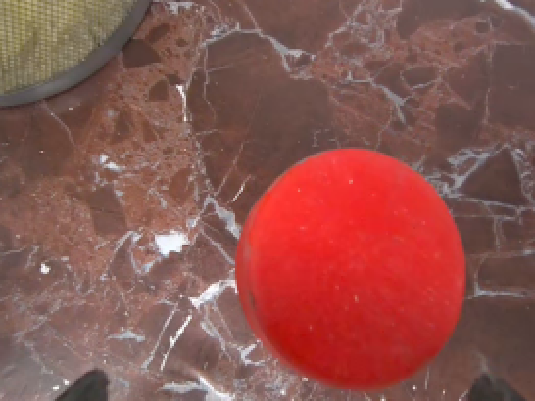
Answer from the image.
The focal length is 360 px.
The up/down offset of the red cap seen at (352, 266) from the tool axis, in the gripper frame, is 2.1 centimetres up.
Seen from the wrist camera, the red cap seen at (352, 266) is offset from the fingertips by 1.8 centimetres to the right.
